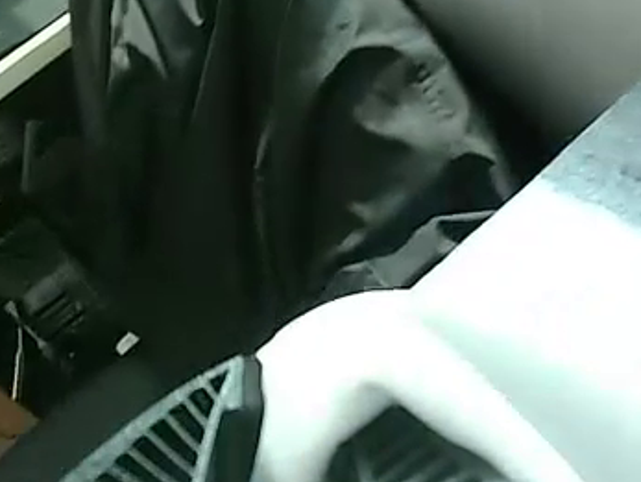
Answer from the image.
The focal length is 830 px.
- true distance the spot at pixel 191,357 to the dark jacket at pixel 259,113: 31.2 centimeters
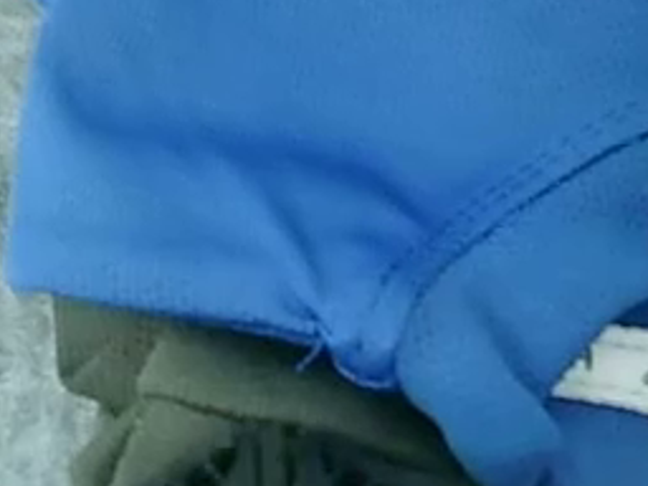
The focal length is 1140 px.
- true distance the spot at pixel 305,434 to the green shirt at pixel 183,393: 1.6 centimeters
